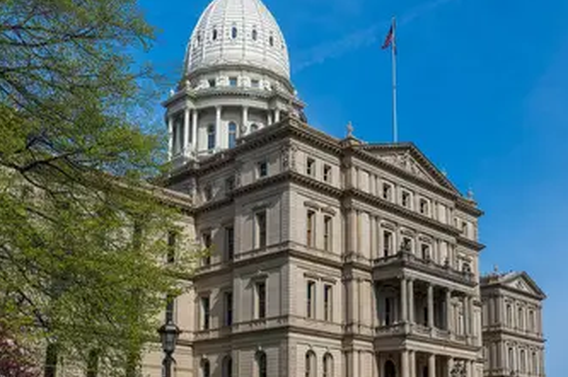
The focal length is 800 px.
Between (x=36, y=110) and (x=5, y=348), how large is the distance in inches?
443

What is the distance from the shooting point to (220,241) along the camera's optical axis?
6192cm

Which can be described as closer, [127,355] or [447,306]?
[127,355]

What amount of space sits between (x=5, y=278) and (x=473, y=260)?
59.4m

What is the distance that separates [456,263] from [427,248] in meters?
5.12

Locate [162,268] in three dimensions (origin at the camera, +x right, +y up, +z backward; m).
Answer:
(-3.48, -2.31, -22.82)

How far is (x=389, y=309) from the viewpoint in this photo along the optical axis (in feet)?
203

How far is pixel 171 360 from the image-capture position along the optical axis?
20.0 m

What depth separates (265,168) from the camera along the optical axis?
194 feet

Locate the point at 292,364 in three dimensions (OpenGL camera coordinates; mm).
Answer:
(578, -11849, -53324)

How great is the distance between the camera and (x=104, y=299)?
2055 centimetres

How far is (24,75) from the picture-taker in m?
21.5

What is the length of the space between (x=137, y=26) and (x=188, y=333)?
4238 centimetres

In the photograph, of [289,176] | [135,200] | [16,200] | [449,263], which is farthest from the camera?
[449,263]

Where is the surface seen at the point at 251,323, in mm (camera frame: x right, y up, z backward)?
(-2322, -9666, -56795)

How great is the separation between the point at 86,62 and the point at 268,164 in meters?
36.8

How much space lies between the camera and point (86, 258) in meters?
19.8

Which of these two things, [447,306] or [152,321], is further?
[447,306]

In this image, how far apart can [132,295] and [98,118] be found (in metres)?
4.86

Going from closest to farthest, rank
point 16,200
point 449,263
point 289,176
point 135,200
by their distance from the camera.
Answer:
1. point 16,200
2. point 135,200
3. point 289,176
4. point 449,263

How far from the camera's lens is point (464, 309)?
67849 millimetres

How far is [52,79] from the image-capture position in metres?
21.8
